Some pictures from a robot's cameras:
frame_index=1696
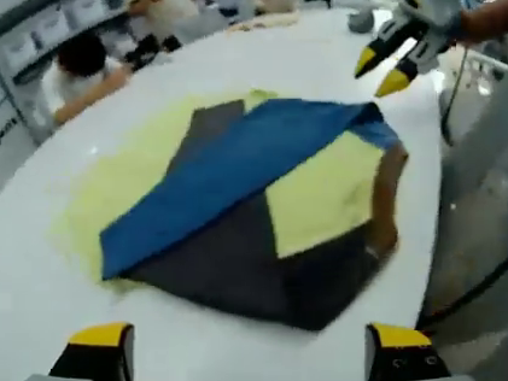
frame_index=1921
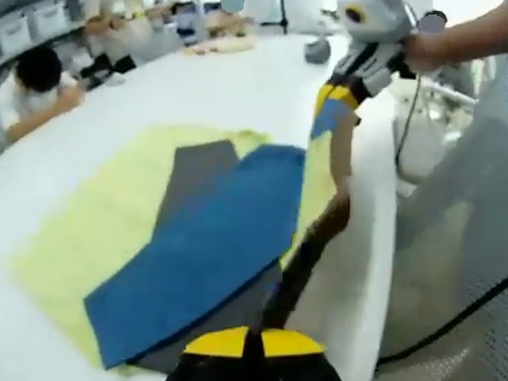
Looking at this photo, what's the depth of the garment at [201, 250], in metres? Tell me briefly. 0.224m, roughly.
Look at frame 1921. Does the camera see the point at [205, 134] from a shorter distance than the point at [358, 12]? nope
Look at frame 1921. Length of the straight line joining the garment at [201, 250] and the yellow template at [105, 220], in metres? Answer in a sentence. I get 0.146m.
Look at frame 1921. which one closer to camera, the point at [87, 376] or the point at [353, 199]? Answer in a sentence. The point at [87, 376] is the nearer one.
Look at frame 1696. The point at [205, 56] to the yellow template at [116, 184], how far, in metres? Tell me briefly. About 0.713m apart.
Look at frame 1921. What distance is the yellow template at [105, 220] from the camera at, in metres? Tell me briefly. Roughly 0.275m.
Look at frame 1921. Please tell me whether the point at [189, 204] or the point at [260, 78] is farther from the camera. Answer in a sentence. The point at [260, 78] is further away.
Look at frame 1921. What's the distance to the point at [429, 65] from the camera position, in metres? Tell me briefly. About 0.236m.
